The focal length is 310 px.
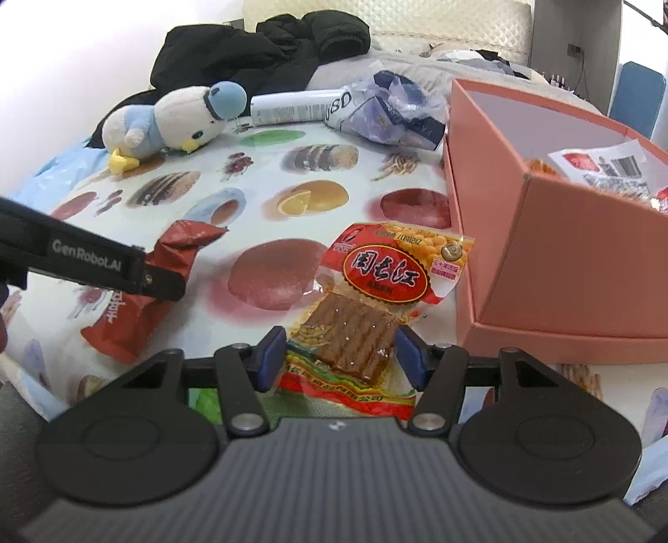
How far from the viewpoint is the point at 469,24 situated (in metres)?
1.304

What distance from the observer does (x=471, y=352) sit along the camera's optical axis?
0.537 ft

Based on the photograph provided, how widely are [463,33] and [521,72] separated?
486mm

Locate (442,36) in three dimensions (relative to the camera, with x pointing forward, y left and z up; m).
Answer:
(1.394, -0.603, 1.297)

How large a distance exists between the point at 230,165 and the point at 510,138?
393 millimetres

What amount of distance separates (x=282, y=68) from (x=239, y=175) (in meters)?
0.394

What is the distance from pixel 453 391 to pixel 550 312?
102 mm

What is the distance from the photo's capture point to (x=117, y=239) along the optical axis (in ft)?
0.890

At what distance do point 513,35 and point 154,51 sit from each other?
2169 millimetres

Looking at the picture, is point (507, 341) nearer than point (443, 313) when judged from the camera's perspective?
Yes

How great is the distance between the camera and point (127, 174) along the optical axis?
1.340ft

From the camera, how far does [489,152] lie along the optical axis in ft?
0.495

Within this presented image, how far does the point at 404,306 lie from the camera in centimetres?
15.8

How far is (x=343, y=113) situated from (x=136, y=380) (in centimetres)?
45.4

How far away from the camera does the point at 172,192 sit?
350 mm

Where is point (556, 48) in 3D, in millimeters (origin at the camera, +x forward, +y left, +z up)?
(1234, -1368, 1328)

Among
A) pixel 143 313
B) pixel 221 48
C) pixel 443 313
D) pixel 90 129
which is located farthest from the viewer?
pixel 90 129

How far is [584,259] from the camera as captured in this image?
107 millimetres

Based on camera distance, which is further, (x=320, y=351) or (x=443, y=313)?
(x=443, y=313)

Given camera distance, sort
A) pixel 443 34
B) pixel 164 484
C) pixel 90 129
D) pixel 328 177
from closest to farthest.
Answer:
pixel 164 484
pixel 328 177
pixel 90 129
pixel 443 34

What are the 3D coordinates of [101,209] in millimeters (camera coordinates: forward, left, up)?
(328, 325, 67)

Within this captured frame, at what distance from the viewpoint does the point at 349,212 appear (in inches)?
11.71

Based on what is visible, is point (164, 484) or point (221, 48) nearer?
point (164, 484)
